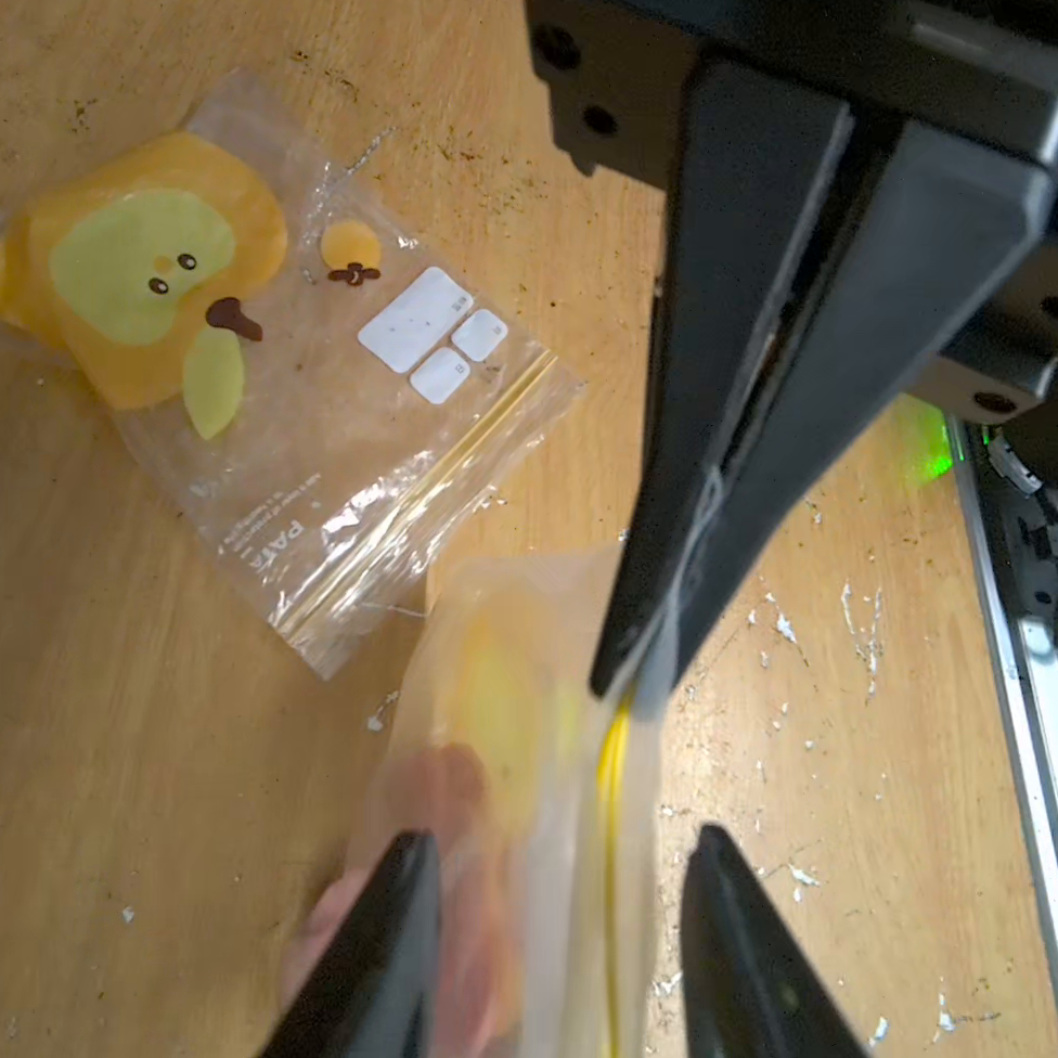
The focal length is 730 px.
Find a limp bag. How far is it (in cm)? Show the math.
Position in the image: (325, 394)
Opposite edges: (95, 171), (451, 530)
Span in the image = √((451 - 95)² + (530 - 171)²) = 506 px
Physical span ≈ 20.5 cm
Depth = focal length × physical span / span in the image = 730 × 20.5 / 506 = 29.6 cm
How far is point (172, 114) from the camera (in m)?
0.357
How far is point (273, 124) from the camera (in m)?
0.358
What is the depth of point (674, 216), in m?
0.096
